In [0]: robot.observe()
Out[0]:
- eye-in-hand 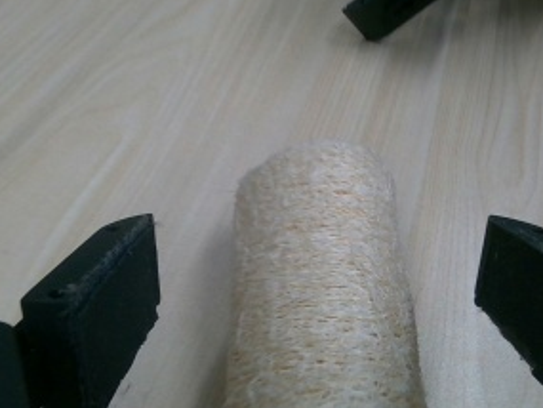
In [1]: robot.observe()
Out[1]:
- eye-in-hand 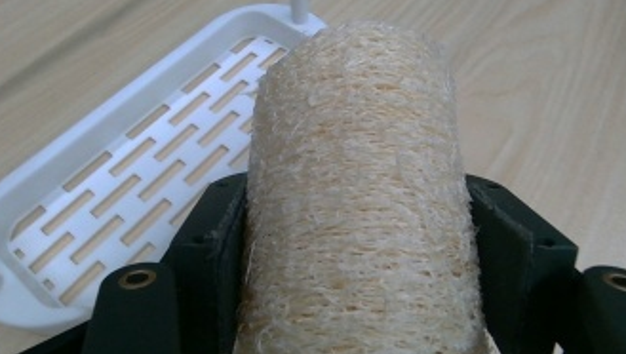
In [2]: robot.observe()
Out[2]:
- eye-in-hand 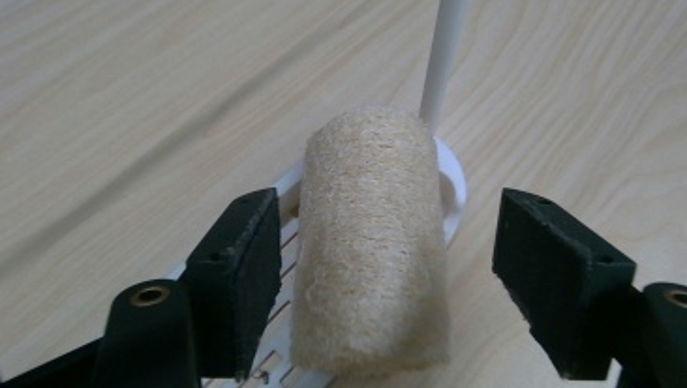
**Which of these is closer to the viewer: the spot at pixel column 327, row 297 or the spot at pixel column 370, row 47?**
The spot at pixel column 327, row 297, it seems.

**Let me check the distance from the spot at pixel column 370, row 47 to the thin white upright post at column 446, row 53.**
roughly 10.2 cm

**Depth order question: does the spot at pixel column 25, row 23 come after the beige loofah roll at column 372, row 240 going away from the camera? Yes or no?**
Yes.

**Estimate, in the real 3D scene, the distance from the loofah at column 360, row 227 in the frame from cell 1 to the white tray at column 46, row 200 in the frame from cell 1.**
They're about 14.9 cm apart.

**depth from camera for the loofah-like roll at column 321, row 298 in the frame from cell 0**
9.0 cm from the camera.

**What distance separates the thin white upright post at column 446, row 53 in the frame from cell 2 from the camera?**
The camera is 12.4 cm from the thin white upright post at column 446, row 53 in the frame from cell 2.

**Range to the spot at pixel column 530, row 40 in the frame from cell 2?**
Looks like 21.9 cm.

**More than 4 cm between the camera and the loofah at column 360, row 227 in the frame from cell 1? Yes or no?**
Yes.

